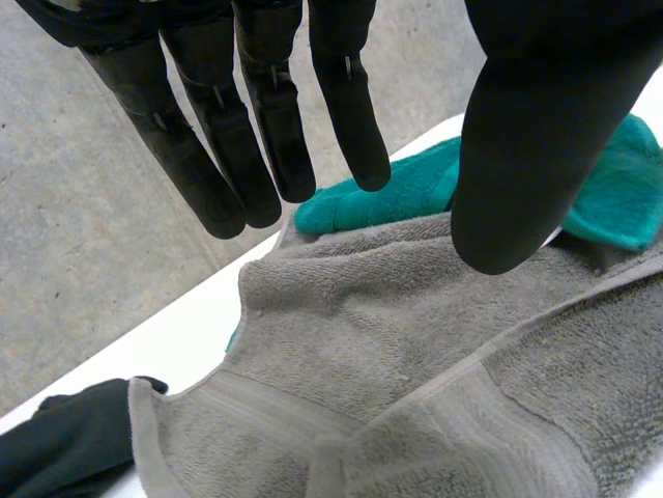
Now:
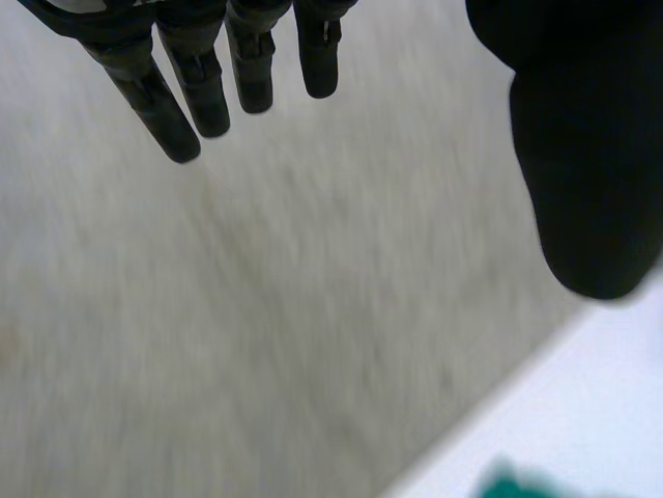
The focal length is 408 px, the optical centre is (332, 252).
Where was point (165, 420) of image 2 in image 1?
[30, 183]
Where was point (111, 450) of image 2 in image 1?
out of view
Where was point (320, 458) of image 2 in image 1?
[181, 226]
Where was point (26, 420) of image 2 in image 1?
out of view
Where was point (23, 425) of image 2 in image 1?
out of view
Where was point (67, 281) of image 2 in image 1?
out of view
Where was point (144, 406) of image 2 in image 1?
[6, 168]
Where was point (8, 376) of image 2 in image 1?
out of view
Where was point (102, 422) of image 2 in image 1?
out of view
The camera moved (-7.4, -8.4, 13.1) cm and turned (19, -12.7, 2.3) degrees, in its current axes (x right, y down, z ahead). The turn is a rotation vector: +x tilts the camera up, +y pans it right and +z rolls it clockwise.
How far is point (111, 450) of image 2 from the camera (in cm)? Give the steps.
Same point in image 1: out of view, so can't triangulate
Depth ≈ 44.6 cm
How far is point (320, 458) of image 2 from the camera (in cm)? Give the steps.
Same point in image 1: (181, 226)
Lens distortion: small
Without the rotation = (181, 226) rotated by (-19, 12.7, -2.3) degrees = (277, 366)
Shift in y = 366 - 458 = -92 px
Pixels from centre = 366 - 252 = 114 px
Depth = (focal length · move down - pixels from centre · move ahead) / shift = (408 · (-8.4) - 114 · 13.1) / (-92) = (-3427.2 - 1493.4) / (-92) = -4920.6 / (-92) = 53.5 cm
